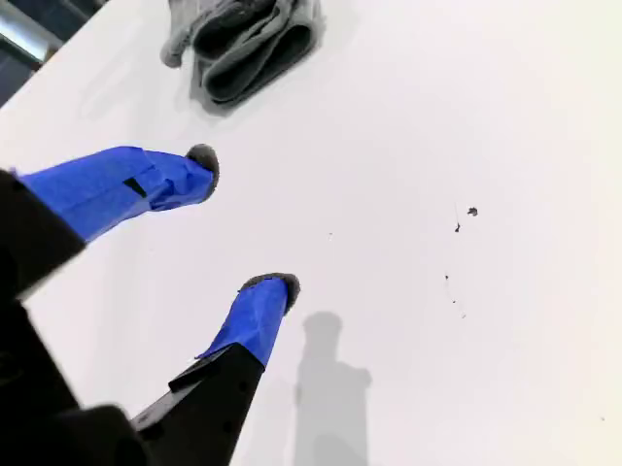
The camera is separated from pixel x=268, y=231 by 21.6 centimeters.
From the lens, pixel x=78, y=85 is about 41.5 centimeters away.
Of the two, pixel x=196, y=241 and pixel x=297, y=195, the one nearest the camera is pixel x=297, y=195.
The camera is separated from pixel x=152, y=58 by 34.4 centimeters.
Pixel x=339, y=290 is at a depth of 18.3 centimeters.
